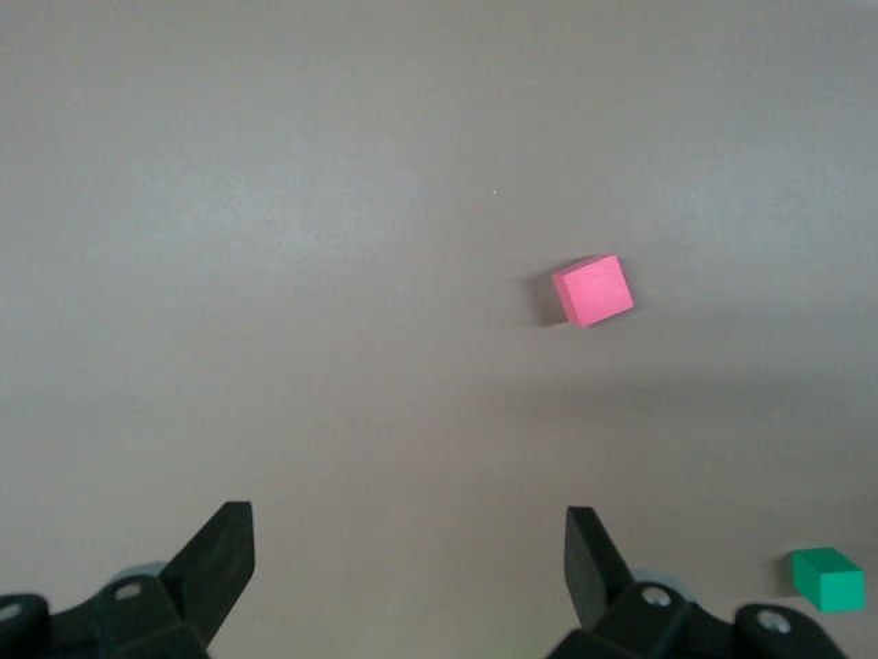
How far the fingers are from the pink foam cube located at (593, 287)?
[A] 44.0 centimetres
[B] 80.7 centimetres
[C] 272.3 centimetres
[D] 148.3 centimetres
A
